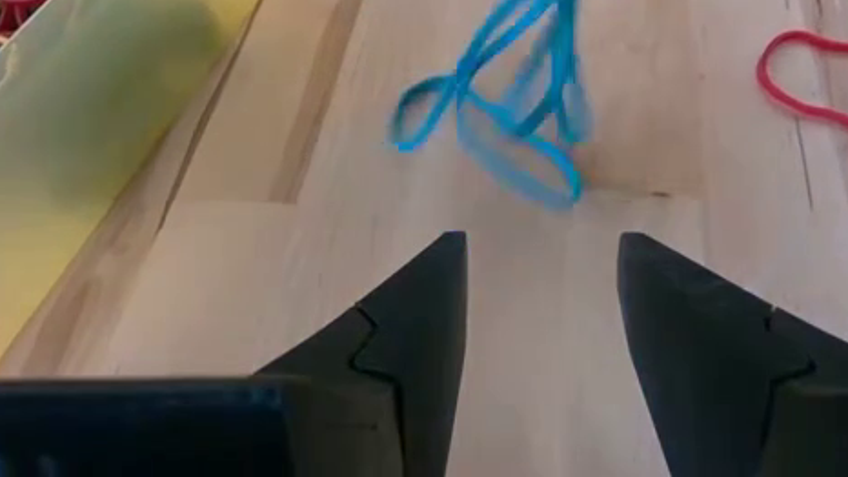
the translucent yellow bin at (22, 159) distance from viewpoint (cm): 16.1
the translucent yellow bin left-right relation to gripper: left
